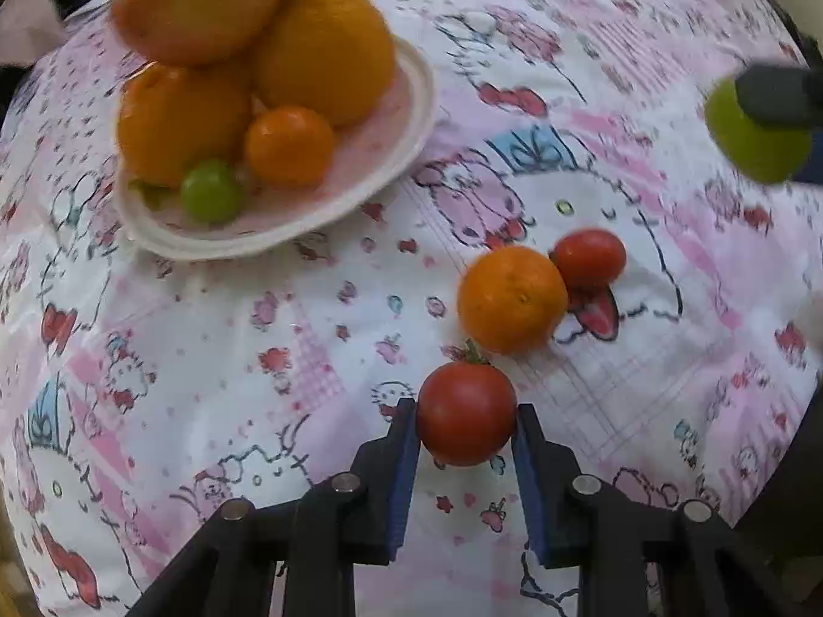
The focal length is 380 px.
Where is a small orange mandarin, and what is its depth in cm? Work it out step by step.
Location: (510, 303)
Edge pixels: (482, 346), (539, 253)
Apparent size = √((539 − 482)² + (346 − 253)²) = 109 px
Real size ≈ 4.2 cm
Distance from the camera = focal length × real size / apparent size = 380 × 4.2 / 109 = 14.6 cm
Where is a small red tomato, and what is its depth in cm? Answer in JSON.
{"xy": [467, 404], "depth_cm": 10.9}
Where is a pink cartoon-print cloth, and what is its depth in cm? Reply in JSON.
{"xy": [149, 390], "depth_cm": 12.4}
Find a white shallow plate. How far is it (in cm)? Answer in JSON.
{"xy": [378, 149], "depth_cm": 18.1}
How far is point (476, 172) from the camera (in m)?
0.188
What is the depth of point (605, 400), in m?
0.158
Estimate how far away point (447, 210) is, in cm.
17.9
